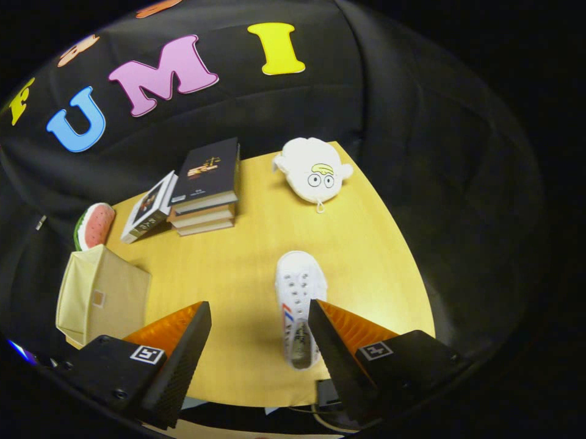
closest between the surface at (359, 147) and the surface at (272, 248): the surface at (272, 248)
camera depth of the surface at (384, 115): 673 millimetres
closer: the surface at (363, 145) or the surface at (279, 344): the surface at (279, 344)
